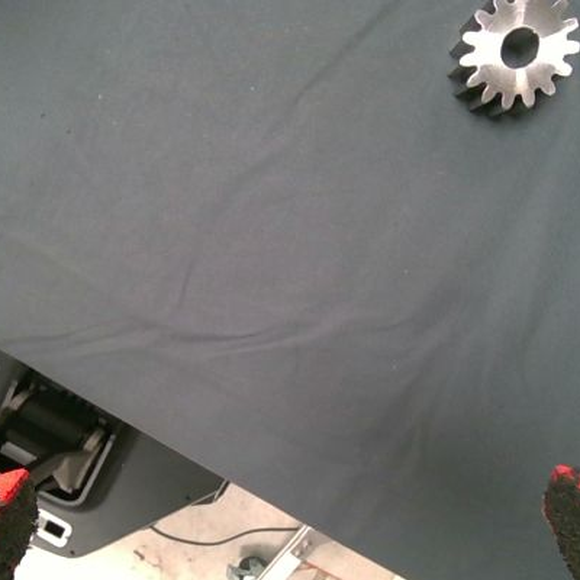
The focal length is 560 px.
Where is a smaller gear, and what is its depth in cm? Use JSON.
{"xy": [514, 50], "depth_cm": 25.7}
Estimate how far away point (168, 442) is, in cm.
35.1
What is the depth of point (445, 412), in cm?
32.8
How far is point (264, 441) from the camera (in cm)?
34.4
